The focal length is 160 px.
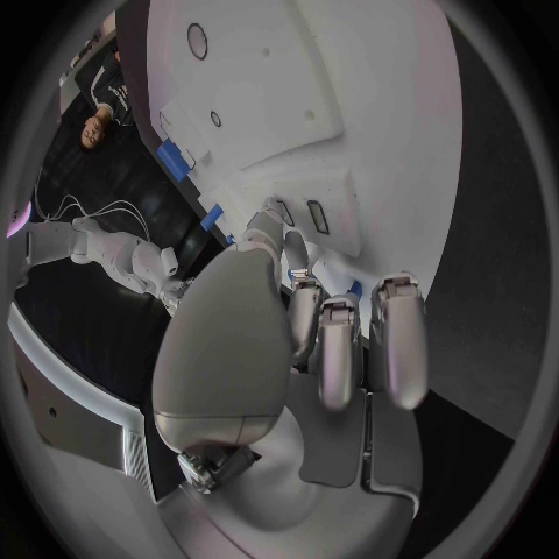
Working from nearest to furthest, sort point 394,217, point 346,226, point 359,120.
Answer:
point 359,120 → point 394,217 → point 346,226

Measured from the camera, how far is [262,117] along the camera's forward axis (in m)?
0.071

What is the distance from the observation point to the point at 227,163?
0.491 feet

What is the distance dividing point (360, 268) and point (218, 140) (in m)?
0.153

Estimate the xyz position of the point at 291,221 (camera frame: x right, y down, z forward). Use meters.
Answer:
(0.009, -0.040, 0.133)

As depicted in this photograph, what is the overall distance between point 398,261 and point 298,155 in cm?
8.5

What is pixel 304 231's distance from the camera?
0.130 m

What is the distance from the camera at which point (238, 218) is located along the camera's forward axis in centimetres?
23.0

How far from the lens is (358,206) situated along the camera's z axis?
0.277 feet

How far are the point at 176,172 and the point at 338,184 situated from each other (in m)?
0.261

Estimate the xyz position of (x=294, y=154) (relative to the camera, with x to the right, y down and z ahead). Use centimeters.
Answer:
(0.8, -6.5, 8.9)

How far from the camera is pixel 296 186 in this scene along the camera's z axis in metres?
0.097

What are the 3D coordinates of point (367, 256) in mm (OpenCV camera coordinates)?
(64, -14, 107)

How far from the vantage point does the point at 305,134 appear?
2.54 inches

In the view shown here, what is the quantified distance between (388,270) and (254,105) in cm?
12.3

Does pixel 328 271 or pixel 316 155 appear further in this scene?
pixel 328 271

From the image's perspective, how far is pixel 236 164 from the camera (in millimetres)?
123

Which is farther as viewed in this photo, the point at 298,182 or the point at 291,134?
the point at 298,182

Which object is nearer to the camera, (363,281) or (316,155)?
(316,155)

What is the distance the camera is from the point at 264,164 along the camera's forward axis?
0.115 metres

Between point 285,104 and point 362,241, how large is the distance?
8.4 cm

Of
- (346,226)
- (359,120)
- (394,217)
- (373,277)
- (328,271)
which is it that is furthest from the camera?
(328,271)
